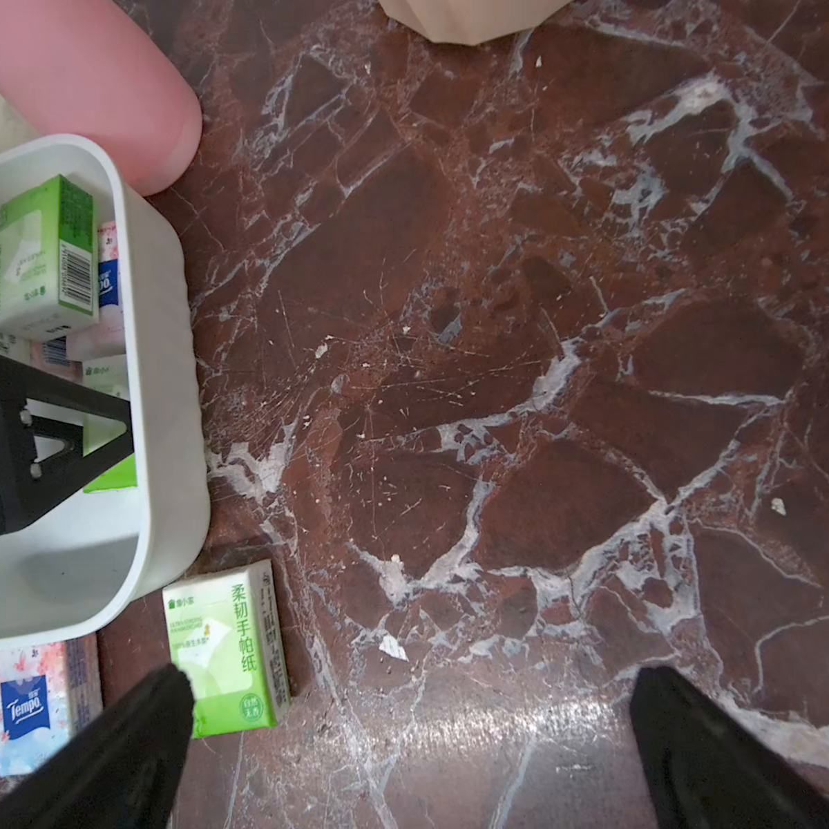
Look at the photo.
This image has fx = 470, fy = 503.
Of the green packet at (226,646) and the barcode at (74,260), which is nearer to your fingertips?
the green packet
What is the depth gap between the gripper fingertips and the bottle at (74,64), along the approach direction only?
22.5 cm
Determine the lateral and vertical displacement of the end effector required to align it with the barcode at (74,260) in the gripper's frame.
left by 18.8 cm, then up by 4.5 cm
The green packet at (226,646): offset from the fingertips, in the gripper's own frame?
left by 9.6 cm, then down by 11.6 cm, then forward by 10.1 cm
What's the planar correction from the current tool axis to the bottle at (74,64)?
left by 17.5 cm, then up by 13.3 cm
